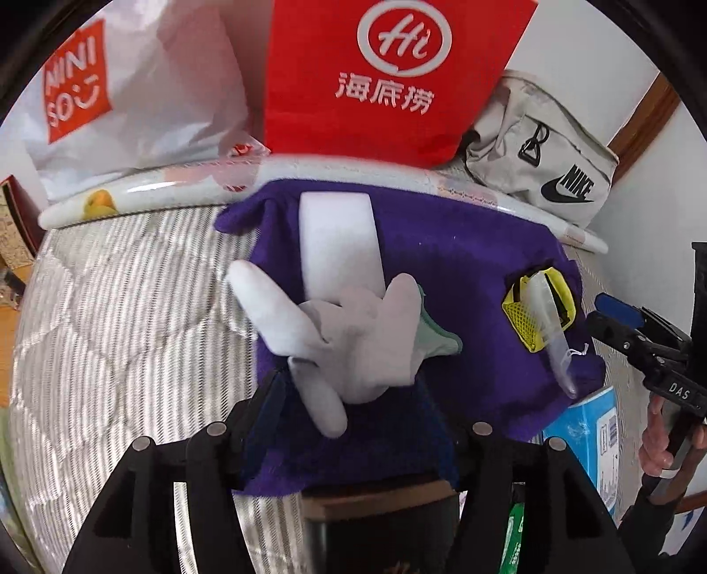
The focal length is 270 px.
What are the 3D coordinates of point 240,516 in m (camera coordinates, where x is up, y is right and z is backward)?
(-0.134, -0.069, -0.124)

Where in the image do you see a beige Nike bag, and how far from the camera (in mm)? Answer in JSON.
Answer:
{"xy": [544, 154], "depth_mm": 243}

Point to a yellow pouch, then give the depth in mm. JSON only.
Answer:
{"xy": [526, 318], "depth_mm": 212}

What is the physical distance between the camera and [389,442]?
14.6 cm

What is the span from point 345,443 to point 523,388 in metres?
0.162

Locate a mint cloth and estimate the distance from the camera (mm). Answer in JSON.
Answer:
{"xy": [437, 339], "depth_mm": 178}

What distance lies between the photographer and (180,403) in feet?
0.478

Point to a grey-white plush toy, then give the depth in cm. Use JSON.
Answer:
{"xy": [345, 335], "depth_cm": 13.2}

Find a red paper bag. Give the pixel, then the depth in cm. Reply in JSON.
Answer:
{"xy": [389, 74], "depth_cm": 17.8}

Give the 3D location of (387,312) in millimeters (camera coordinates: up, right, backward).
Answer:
(-3, 20, -139)

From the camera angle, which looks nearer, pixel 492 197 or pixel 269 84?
pixel 269 84

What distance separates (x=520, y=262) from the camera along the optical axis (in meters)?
0.265

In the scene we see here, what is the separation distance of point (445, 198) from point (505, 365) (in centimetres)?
16.1

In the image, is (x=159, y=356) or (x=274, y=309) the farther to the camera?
(x=159, y=356)

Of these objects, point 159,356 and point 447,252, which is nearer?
point 159,356

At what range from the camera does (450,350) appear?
187 mm

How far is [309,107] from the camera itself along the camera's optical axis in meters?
0.209

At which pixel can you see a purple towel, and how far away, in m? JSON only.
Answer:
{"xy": [463, 274], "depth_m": 0.237}

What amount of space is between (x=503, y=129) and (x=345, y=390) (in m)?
0.349

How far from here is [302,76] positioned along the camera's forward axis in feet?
0.578

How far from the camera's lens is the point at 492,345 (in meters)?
0.210

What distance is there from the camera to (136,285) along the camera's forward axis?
16.7 centimetres

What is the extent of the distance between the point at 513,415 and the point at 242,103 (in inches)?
14.42
